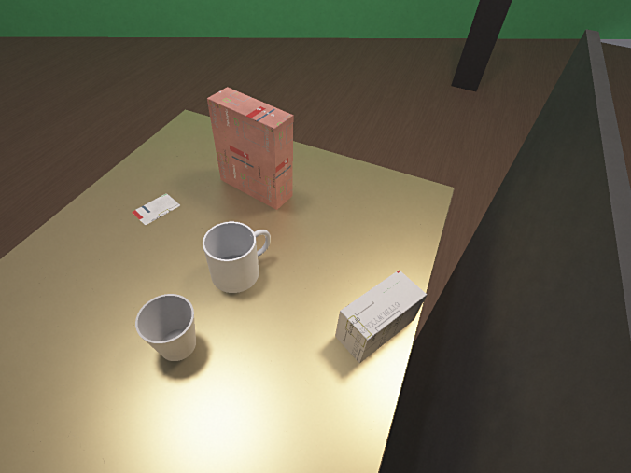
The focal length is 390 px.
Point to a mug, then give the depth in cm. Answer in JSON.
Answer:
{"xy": [232, 247], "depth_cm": 74.2}

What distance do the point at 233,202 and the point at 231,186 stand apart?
0.058m

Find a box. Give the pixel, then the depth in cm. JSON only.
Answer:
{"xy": [379, 315], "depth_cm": 59.3}

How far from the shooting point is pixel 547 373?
1.181ft

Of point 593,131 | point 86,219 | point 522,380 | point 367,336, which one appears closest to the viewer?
point 522,380

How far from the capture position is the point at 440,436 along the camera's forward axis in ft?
2.137

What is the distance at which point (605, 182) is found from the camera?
38.4 cm

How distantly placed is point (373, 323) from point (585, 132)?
0.374 meters

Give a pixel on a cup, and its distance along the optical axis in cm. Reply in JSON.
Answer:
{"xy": [167, 325], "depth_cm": 62.9}

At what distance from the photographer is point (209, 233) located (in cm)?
67.7

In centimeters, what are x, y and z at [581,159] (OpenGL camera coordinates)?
(31.7, 9.1, -46.4)

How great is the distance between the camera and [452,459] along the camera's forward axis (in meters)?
0.544

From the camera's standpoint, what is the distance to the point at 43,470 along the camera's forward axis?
0.503 metres

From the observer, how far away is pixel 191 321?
564mm

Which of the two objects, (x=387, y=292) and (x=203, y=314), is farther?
(x=203, y=314)

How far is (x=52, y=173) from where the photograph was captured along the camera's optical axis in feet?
7.307

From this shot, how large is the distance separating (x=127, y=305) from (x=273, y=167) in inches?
14.59

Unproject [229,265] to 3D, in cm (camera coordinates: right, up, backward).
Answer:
(-14.5, -4.9, -64.3)

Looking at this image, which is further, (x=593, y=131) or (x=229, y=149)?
(x=229, y=149)

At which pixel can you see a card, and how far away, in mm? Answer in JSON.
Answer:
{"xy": [155, 209], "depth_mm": 834}

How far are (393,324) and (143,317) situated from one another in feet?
1.259
